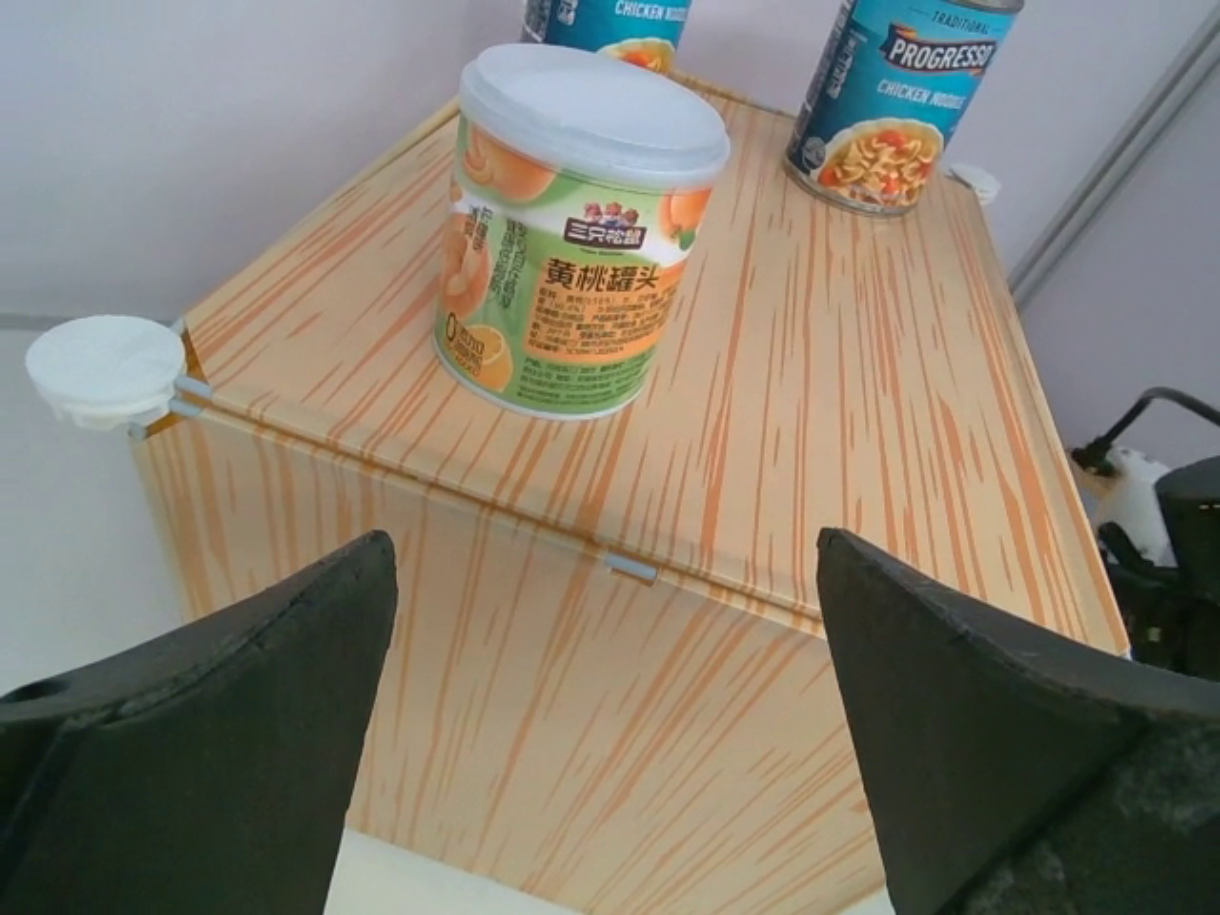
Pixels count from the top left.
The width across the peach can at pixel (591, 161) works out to 7 centimeters.
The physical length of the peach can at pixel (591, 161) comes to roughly 11 centimeters.
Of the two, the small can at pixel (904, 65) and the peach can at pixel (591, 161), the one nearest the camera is the peach can.
